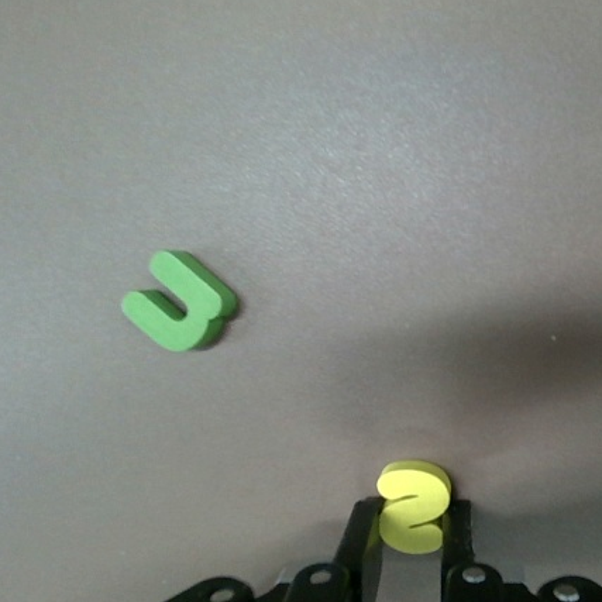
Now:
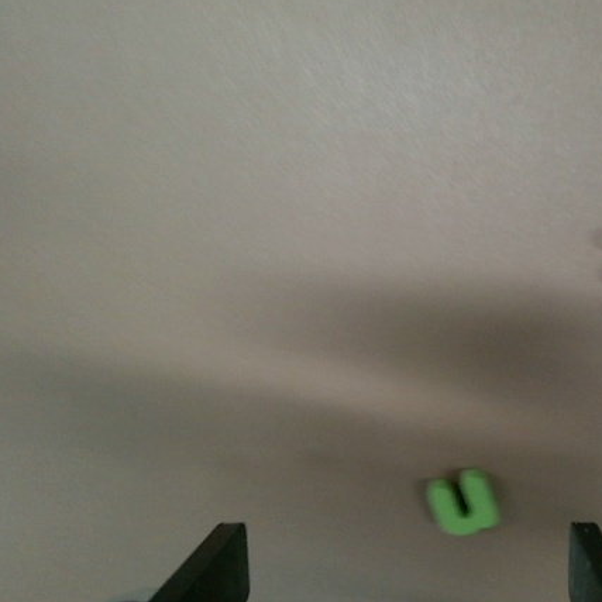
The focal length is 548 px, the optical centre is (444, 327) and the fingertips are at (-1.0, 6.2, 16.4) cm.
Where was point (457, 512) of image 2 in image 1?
[170, 313]
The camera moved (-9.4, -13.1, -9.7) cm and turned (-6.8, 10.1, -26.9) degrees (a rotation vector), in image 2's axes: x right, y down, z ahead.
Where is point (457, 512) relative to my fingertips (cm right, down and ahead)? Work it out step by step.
Match in image 1: (170, 313)
Lens distortion: small
Corrected for the turn = (170, 313) rotated by (6.8, -10.1, 26.9) degrees = (89, 80)
Shift in y = 80 - 512 = -432 px
Pixels from centre = 80 - 327 = -247 px
Depth = (focal length × move down - pixels from centre × move ahead) / shift = (548 × (-13.1) - (-247) × (-9.7)) / (-432) = (-7178.8 - 2395.9) / (-432) = -9574.7 / (-432) = 22.2 cm
Right of the camera = (x - centre x) × depth / focal length = (457 - 444) × 22.2 / 548 = 0.5 cm
Down from the camera = (y - centre y) × depth / focal length = (512 - 327) × 22.2 / 548 = 7.5 cm
Offset = (right, down, depth) - fingertips = (0.5, 7.5, 22.2) - (-1.0, 6.2, 16.4) = (1.5, 1.3, 5.8) cm
Would the fingertips close on that exact spot? no
